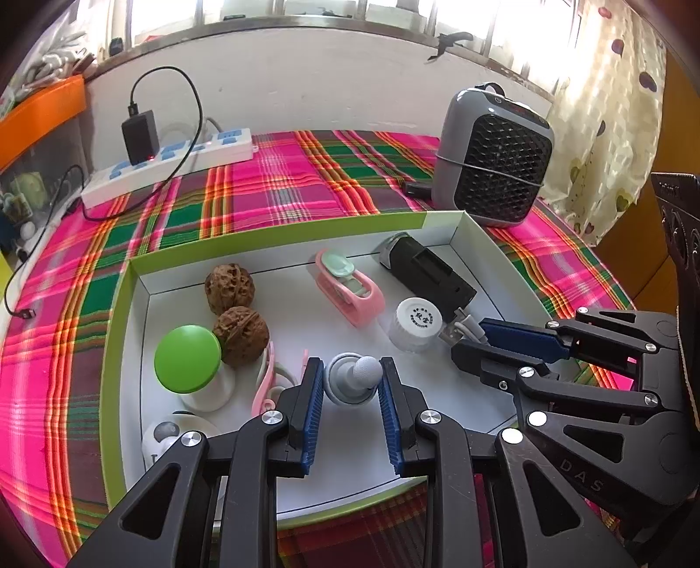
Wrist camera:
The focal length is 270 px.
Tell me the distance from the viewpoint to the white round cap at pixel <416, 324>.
That's 14 centimetres.

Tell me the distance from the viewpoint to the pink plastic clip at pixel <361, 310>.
That's 14 centimetres.

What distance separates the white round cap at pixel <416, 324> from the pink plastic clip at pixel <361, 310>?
The distance is about 3 centimetres.

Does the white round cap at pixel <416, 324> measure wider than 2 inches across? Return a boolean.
False

